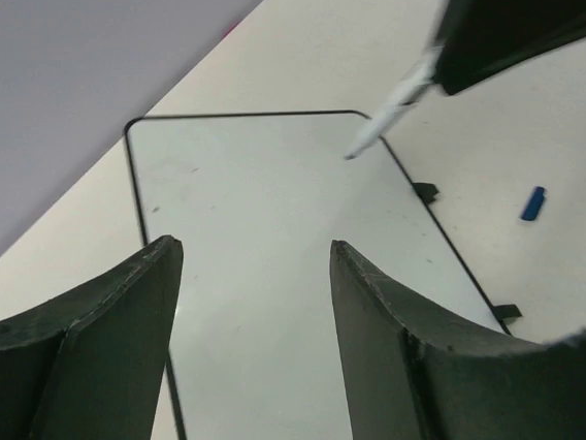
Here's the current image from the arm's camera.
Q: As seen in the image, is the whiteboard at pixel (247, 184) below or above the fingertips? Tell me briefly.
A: In the image, the whiteboard at pixel (247, 184) is above the fingertips.
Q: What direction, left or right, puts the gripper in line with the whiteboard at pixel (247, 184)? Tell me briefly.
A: Left, that's it.
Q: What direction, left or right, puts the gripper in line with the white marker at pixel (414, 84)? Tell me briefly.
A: Right, that's it.
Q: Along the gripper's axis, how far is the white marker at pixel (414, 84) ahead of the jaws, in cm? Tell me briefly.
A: Looks like 6 centimetres.
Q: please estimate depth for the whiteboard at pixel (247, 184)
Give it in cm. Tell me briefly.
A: It's roughly 44 centimetres from the lens.
